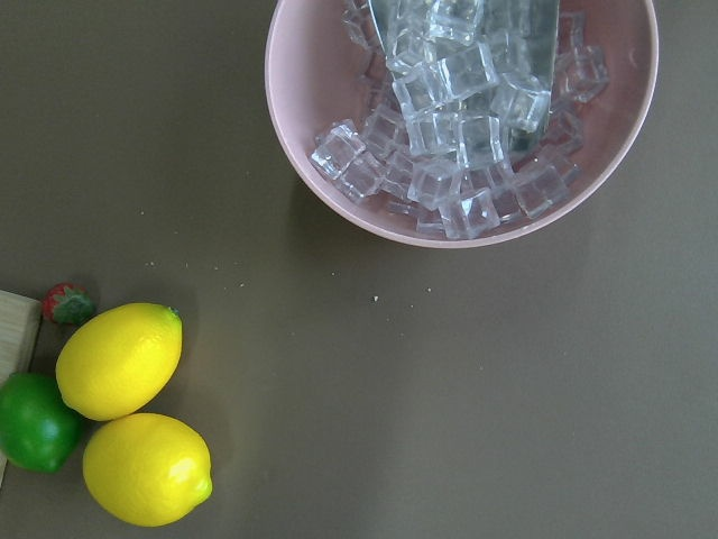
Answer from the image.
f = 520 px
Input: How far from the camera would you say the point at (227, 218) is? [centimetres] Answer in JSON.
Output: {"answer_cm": 38.4}
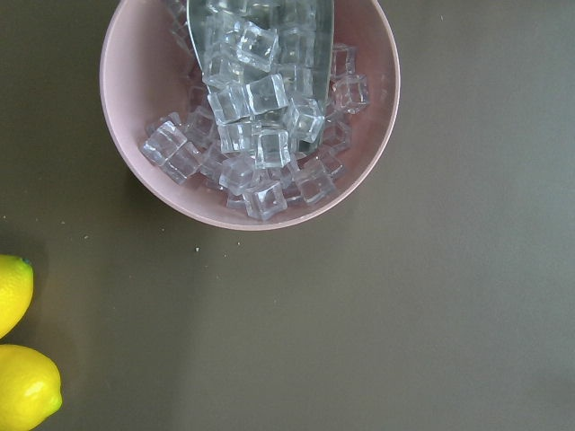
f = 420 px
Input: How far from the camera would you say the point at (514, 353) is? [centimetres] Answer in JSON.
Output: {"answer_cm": 38.4}
